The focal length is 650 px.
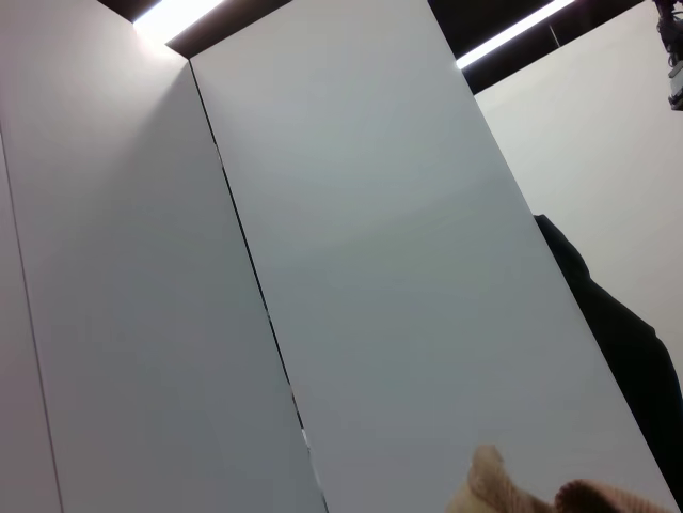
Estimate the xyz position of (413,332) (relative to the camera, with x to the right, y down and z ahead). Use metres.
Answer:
(0.114, 0.106, 0.936)

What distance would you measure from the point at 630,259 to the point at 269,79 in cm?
141.5

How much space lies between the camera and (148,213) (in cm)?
86.0

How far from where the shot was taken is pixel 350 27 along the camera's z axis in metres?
1.053

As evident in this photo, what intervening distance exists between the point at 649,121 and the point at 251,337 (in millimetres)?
1695

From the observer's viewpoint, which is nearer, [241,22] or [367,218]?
[367,218]

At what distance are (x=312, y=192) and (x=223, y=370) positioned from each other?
12.93 inches

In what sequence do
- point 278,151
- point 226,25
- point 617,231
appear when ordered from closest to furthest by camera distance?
point 278,151, point 617,231, point 226,25

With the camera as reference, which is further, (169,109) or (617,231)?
(617,231)

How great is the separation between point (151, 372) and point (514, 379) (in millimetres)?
470

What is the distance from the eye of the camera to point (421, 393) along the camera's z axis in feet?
3.001

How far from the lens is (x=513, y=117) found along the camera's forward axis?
2.310 metres

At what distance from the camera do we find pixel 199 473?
728 mm

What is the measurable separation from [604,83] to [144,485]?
2.066 m

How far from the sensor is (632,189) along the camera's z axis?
2.076 meters

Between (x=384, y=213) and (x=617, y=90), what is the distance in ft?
5.077

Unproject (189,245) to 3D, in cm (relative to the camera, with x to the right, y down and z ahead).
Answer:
(-20.5, -2.0, 91.9)

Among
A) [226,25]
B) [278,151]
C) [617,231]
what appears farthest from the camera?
[226,25]

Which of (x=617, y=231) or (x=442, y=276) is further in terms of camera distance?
(x=617, y=231)

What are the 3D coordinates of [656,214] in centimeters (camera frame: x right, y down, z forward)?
(100.3, -14.0, 204.4)

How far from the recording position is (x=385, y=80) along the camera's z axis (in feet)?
3.336

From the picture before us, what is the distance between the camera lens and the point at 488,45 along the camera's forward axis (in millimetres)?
2963

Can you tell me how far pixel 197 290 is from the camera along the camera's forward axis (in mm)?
889
